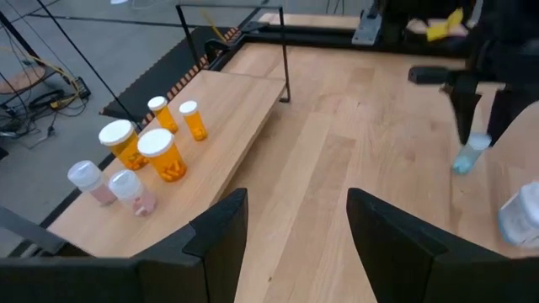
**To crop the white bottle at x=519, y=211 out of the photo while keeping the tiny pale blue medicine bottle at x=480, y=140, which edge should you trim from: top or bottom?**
bottom

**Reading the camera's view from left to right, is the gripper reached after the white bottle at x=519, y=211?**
no

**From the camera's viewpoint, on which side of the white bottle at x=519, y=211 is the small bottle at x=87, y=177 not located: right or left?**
right

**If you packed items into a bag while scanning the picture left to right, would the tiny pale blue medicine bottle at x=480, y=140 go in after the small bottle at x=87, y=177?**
yes

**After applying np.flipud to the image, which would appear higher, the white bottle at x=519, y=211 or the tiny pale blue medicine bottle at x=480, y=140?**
the white bottle

